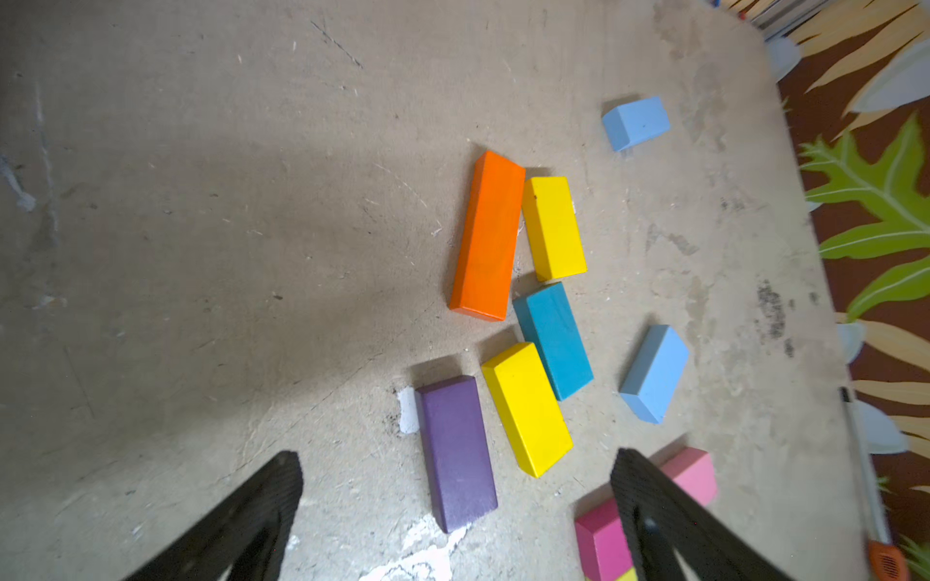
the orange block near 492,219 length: 89 mm
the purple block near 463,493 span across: 30 mm
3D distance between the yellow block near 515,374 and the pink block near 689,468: 156 mm
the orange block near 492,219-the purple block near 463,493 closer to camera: the purple block
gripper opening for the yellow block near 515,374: 32 mm
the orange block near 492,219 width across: 30 mm
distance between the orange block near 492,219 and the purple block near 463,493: 131 mm
